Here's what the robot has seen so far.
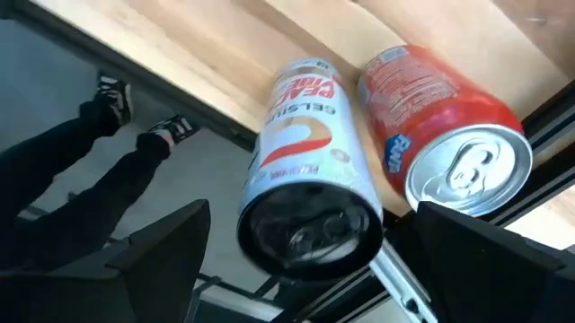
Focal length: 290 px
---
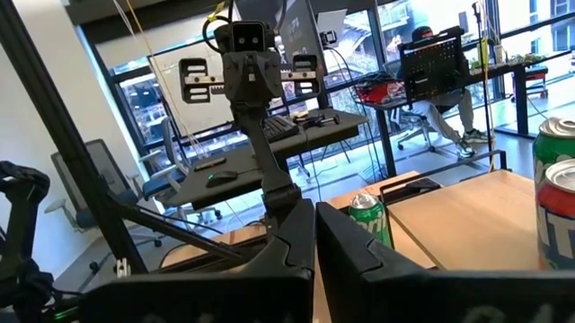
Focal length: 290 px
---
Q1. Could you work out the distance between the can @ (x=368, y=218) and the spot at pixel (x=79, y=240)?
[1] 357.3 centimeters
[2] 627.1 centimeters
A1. 1

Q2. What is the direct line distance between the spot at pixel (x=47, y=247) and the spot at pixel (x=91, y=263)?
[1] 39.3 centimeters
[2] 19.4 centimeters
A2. 1

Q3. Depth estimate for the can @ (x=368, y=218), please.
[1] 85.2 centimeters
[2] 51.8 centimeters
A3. 2

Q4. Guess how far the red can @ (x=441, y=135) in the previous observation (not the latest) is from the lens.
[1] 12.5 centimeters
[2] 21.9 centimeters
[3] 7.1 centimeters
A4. 1

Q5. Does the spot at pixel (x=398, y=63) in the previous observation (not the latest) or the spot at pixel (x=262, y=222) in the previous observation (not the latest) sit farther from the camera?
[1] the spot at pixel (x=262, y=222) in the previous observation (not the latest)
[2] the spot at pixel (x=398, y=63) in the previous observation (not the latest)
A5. 2

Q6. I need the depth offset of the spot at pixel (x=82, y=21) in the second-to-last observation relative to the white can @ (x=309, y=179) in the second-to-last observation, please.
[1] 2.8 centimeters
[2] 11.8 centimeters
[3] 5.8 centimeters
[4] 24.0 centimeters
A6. 2

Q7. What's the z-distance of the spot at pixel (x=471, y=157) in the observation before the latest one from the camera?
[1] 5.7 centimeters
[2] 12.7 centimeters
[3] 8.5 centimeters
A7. 2

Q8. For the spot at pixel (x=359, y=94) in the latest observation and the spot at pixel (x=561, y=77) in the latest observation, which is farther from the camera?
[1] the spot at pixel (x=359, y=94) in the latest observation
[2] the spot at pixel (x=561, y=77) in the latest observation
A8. 2

